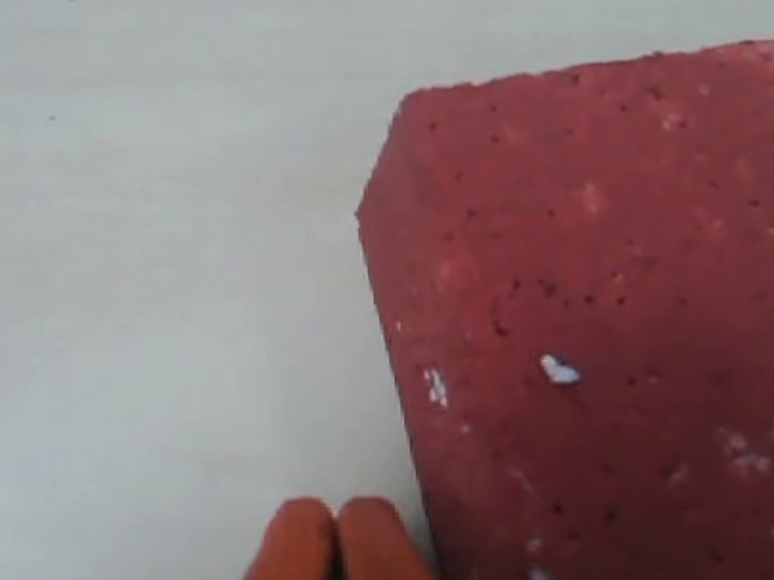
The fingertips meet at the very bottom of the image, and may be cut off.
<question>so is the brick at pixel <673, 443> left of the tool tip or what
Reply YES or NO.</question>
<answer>NO</answer>
